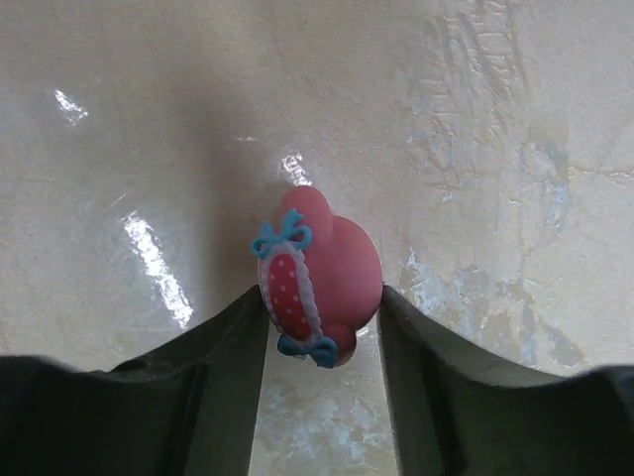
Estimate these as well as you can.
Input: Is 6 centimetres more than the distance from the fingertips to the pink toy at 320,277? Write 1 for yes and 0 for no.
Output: 1
